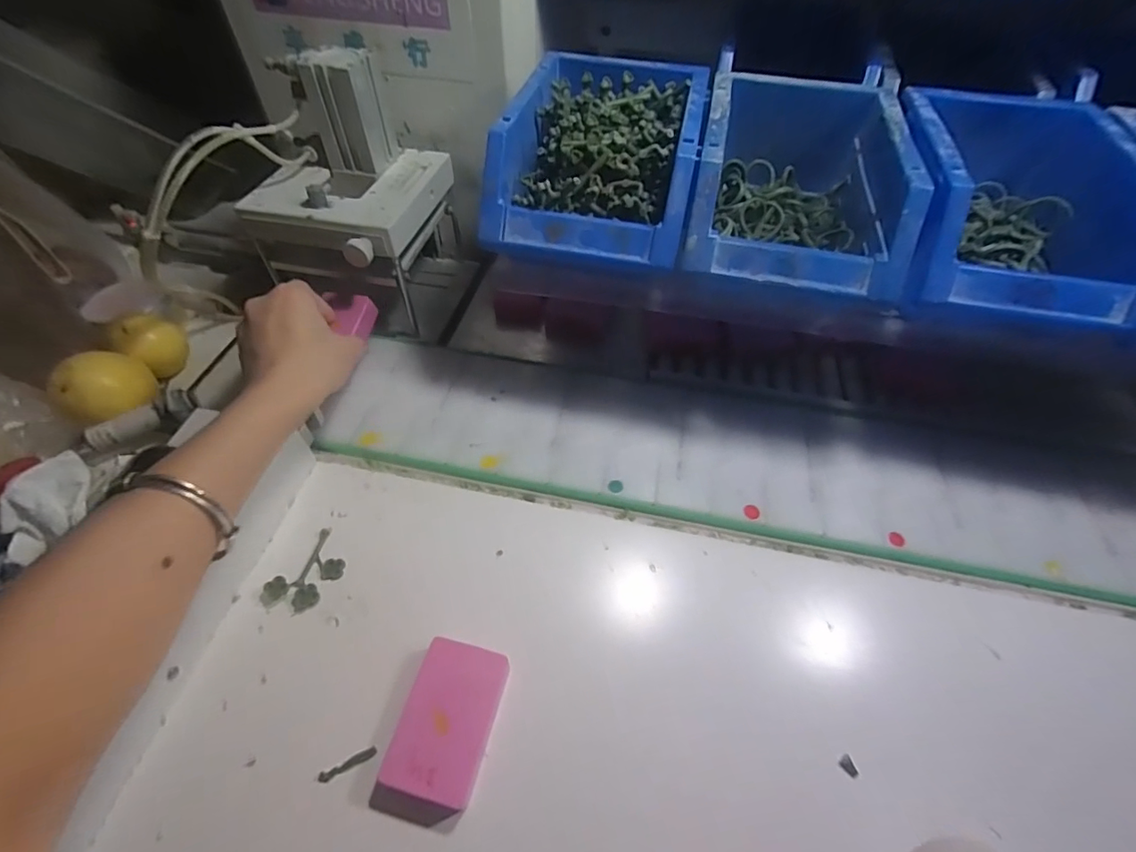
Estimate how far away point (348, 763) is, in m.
0.258
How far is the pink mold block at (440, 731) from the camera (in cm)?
26.4
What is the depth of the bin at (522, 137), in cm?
34.9
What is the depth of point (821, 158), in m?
0.297
